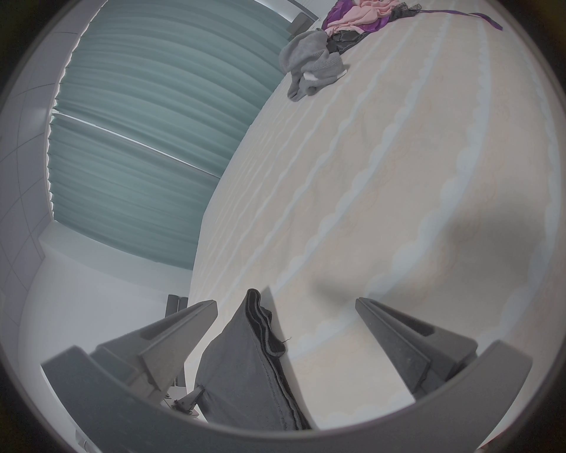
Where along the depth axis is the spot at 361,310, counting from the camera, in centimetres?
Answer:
7.9
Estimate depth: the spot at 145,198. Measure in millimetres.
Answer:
1361
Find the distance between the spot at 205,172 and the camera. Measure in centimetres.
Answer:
143.8
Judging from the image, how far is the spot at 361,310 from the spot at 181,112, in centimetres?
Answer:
170.4
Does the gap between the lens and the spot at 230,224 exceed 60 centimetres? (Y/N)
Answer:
N.
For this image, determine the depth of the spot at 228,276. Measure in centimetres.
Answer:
31.6
